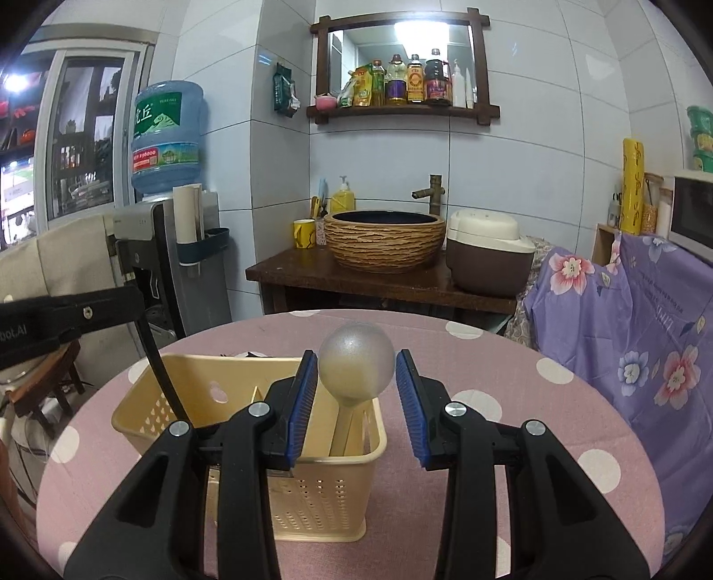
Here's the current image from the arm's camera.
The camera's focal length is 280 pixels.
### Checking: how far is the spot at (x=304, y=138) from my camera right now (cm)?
approximately 102.6 cm

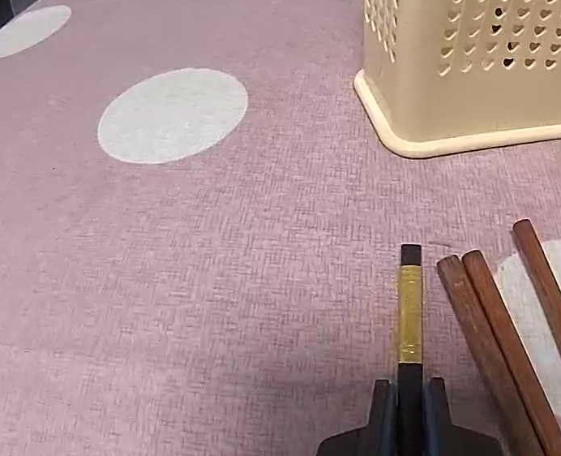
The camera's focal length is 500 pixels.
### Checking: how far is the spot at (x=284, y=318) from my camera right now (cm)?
approximately 14.6 cm

